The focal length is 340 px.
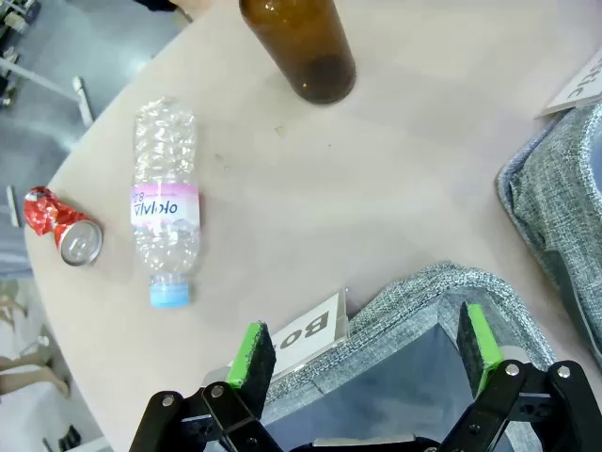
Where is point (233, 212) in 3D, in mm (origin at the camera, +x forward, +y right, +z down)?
(277, -56, -15)

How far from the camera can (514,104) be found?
0.219m

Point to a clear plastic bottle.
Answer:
(166, 202)

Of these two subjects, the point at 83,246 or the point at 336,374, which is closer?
the point at 336,374

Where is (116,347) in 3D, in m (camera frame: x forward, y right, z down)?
(0.305, -0.193, 0.121)

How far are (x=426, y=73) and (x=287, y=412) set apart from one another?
0.945ft

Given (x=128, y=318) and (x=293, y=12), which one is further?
(x=128, y=318)

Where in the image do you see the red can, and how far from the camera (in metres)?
[56,223], 0.284 metres

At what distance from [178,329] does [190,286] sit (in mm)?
42

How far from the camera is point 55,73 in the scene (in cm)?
177.0

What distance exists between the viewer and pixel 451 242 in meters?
0.226

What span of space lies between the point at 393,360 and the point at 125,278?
0.846 ft

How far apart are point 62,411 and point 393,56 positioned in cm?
253.4

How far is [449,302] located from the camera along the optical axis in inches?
8.24

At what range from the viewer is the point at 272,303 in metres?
0.260

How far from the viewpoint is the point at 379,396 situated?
0.223 meters

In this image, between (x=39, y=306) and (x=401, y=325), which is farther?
(x=39, y=306)

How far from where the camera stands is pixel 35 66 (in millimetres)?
1892

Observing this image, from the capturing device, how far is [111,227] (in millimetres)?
318

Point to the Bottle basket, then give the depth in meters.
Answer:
[414,297], 0.160 meters
